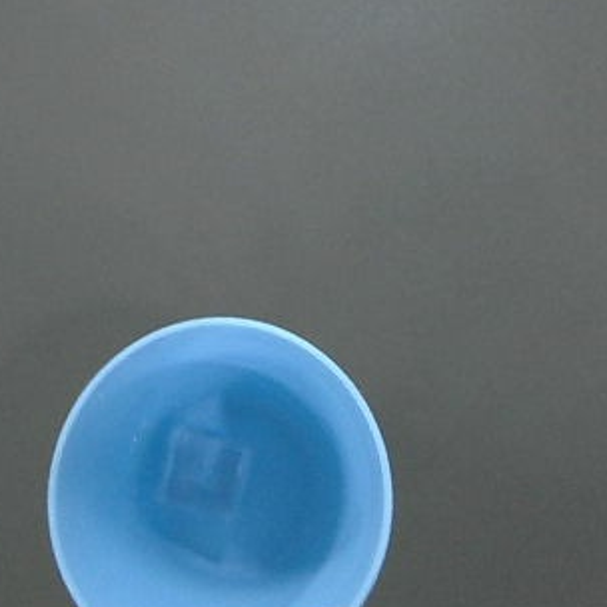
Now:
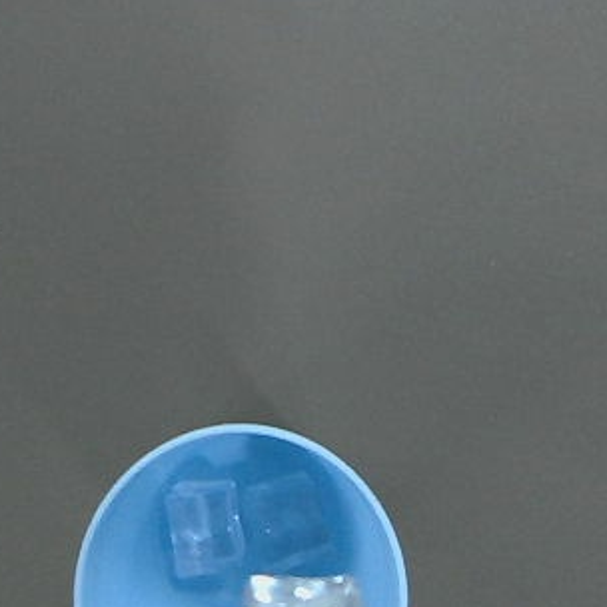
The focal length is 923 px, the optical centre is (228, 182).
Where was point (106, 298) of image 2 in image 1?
[57, 296]
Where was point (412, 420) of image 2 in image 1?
[380, 346]
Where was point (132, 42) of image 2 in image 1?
[39, 55]
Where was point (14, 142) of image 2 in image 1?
out of view
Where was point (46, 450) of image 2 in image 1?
[23, 460]
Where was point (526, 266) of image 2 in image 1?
[454, 177]
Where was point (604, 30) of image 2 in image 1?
out of view
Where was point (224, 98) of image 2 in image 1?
[136, 87]
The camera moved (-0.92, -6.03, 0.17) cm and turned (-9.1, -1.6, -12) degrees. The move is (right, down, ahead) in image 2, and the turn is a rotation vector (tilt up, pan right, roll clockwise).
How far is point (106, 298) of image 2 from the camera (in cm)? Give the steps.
Match in image 1: (57, 296)
Lens distortion: small
Without the rotation = (57, 296) rotated by (9.1, 1.6, 12) degrees = (80, 115)
Parallax in y = 115 - 298 = -183 px
Pixels from centre = 115 - 182 = -67 px
Depth = (focal length * move down - pixels from centre * move ahead) / parallax = (923 * (-6.03) - (-67) * 0.17) / (-183) = (-5565.69 - (-11.39)) / (-183) = -5554.3 / (-183) = 30.4 cm
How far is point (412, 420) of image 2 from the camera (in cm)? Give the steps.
Match in image 1: (380, 346)
Lens distortion: small
Without the rotation = (380, 346) rotated by (9.1, 1.6, 12) degrees = (382, 229)
Parallax in y = 229 - 420 = -191 px
Pixels from centre = 229 - 182 = 47 px
Depth = (focal length * move down - pixels from centre * move ahead) / parallax = (923 * (-6.03) - 47 * 0.17) / (-191) = (-5565.69 - 7.99) / (-191) = -5573.68 / (-191) = 29.2 cm
